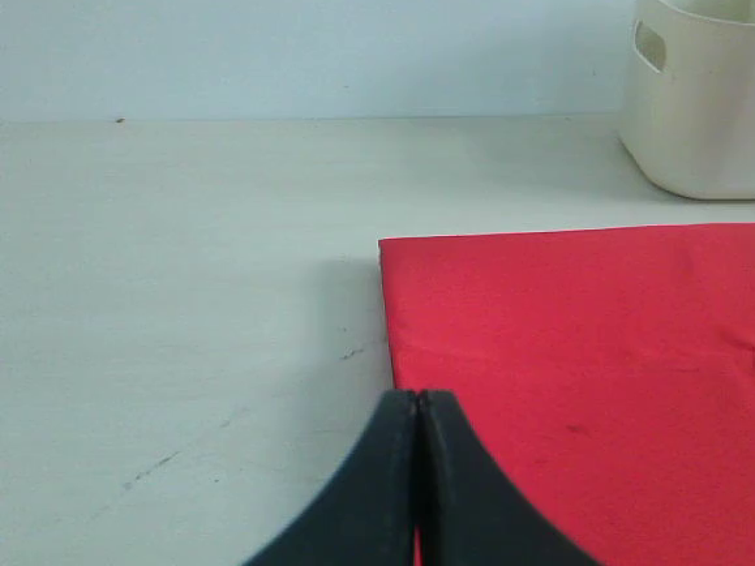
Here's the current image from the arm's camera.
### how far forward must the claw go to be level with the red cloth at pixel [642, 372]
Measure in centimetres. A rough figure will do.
The approach-axis offset between the TCP and the red cloth at pixel [642, 372] is 20cm.

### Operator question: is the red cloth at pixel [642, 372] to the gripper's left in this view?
Nope.

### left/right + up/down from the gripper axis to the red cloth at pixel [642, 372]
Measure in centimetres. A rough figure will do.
The sideways and vertical offset from the gripper's axis to the red cloth at pixel [642, 372] is 12cm right and 10cm down.

